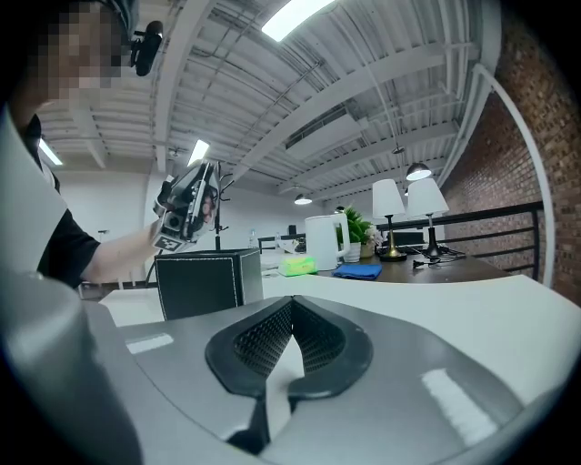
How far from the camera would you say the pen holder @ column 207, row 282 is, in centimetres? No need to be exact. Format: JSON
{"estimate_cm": 14}
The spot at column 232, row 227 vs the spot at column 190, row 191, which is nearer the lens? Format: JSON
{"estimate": "spot at column 190, row 191"}
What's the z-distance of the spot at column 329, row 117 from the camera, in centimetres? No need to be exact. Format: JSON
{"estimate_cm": 187}
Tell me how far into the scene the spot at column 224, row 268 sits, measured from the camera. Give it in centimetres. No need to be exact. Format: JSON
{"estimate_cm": 15}
